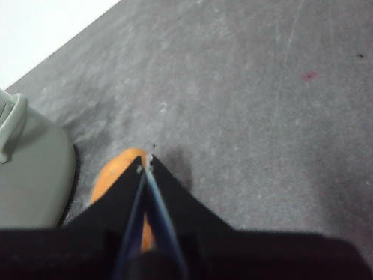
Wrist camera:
**Question:** For alignment with the potato at pixel [111, 172], how much vertical motion in the tool frame does the gripper need? Roughly is fine.
**Answer:** Down: 7cm

**Question:** how much further does the gripper need to advance to be level with the potato at pixel [111, 172]
Roughly is fine.
**Answer:** 10cm

**Question:** Is the potato at pixel [111, 172] sitting left or right of the fingertips?
**Answer:** Left

